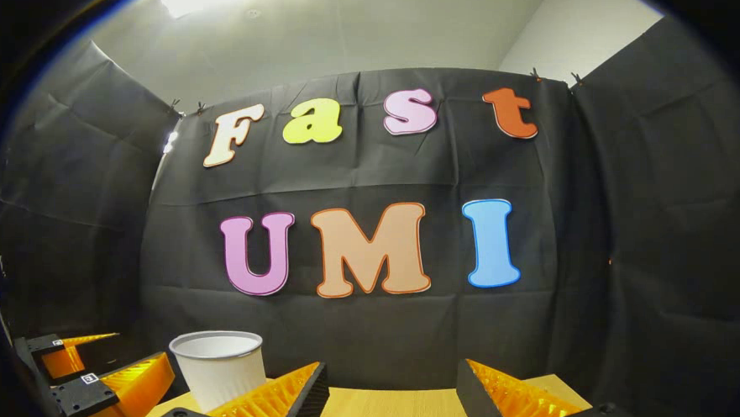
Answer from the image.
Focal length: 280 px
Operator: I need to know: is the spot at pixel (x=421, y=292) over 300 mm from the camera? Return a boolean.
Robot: true
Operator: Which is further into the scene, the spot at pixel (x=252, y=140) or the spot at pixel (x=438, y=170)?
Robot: spot at pixel (x=252, y=140)
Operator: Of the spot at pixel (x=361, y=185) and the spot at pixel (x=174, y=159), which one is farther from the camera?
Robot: spot at pixel (x=174, y=159)
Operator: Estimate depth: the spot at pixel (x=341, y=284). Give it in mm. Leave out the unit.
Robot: 687
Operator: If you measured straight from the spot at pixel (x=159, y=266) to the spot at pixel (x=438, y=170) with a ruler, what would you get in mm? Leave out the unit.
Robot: 1010
